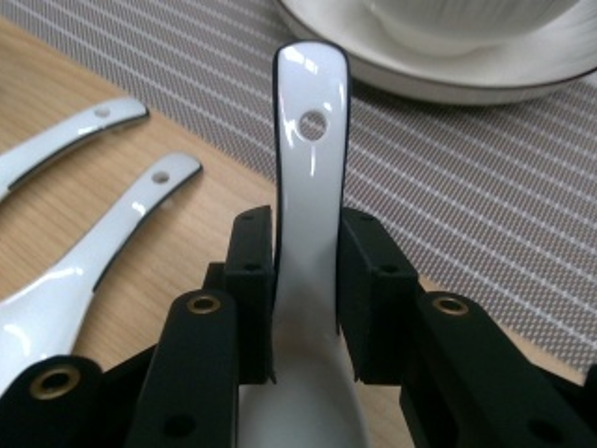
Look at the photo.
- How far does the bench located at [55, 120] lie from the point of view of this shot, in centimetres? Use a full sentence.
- In camera coordinates, the bench located at [55, 120] has a depth of 17.8 cm.
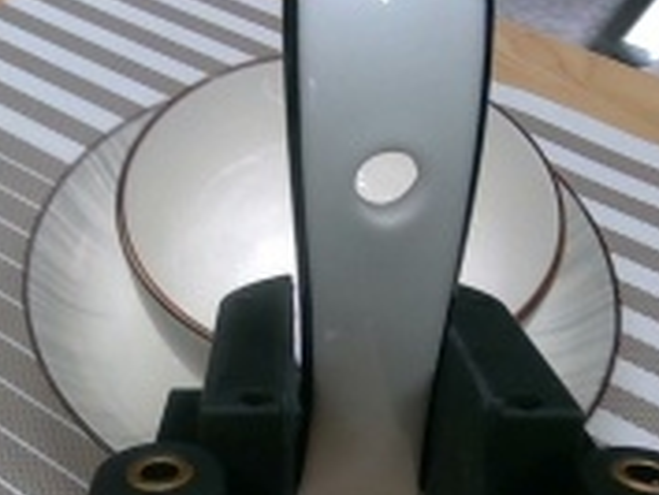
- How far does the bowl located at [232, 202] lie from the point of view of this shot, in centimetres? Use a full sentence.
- In camera coordinates, the bowl located at [232, 202] has a depth of 22.8 cm.
